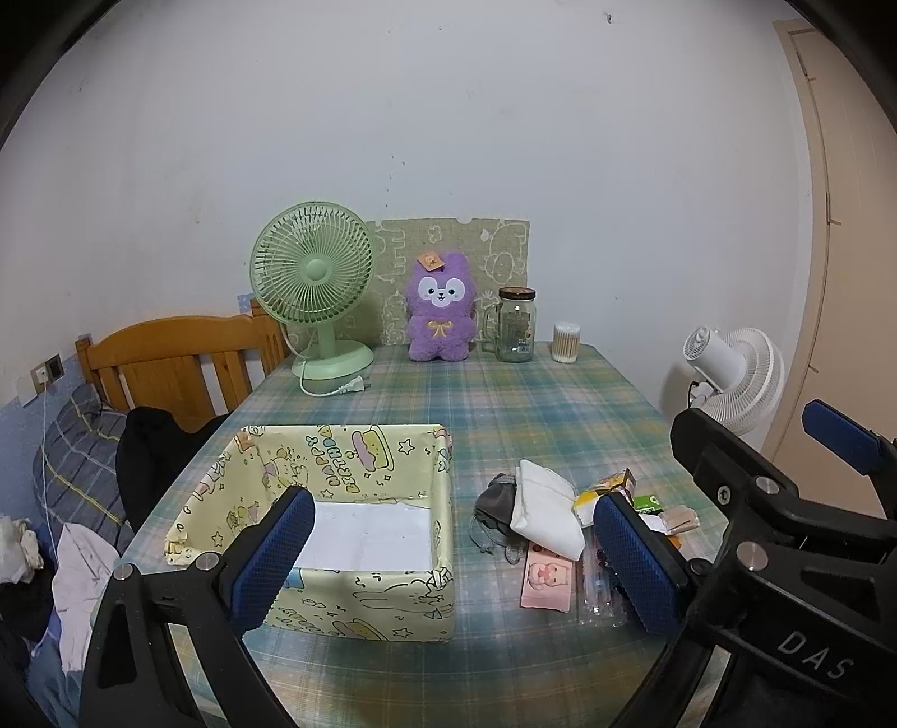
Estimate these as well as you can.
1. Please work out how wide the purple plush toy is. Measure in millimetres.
129
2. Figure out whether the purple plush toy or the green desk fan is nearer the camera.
green desk fan
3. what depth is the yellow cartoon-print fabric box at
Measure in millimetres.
299
